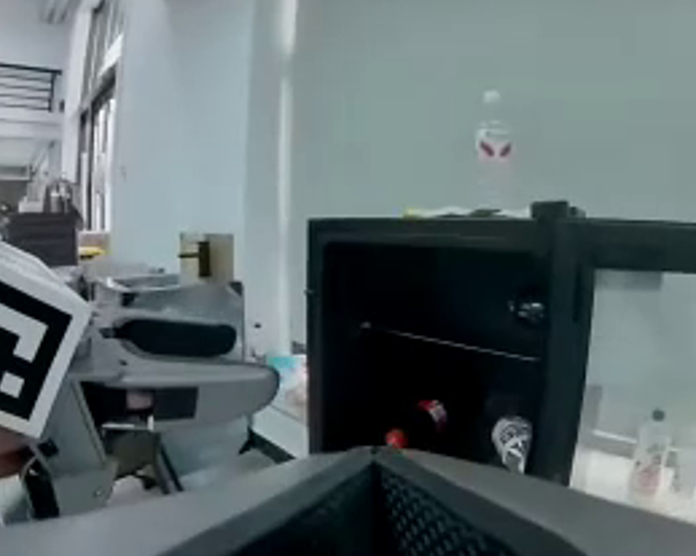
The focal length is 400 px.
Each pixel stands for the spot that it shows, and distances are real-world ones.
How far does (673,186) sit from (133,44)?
410.3 cm

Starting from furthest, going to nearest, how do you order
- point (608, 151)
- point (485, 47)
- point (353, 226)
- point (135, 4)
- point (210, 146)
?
point (135, 4)
point (210, 146)
point (485, 47)
point (608, 151)
point (353, 226)

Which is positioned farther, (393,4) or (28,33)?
(28,33)

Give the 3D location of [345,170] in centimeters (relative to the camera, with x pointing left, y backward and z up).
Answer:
(1.4, -166.2, 45.0)

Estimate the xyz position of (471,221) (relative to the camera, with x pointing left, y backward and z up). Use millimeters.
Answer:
(-138, -437, 63)

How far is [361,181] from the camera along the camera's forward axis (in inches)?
62.95

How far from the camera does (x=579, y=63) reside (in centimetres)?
95.8

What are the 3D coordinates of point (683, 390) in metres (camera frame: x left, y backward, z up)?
(-0.344, -0.335, -0.122)

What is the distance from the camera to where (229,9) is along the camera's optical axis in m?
1.92

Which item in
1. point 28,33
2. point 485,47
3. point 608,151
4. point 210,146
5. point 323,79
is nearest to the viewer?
point 608,151

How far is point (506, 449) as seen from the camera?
561 millimetres

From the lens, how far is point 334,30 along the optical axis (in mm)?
1657

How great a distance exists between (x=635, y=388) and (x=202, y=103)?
2.36m

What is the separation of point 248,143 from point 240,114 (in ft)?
0.58

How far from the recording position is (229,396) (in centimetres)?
22.0

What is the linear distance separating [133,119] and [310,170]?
2213mm

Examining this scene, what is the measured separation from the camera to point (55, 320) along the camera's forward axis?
0.16 meters

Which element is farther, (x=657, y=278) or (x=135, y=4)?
(x=135, y=4)

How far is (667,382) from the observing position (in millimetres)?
340

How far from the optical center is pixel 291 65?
6.172ft

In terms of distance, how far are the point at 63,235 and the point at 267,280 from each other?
1.98m

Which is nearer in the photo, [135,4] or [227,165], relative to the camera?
[227,165]

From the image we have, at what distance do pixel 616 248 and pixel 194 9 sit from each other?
2835mm
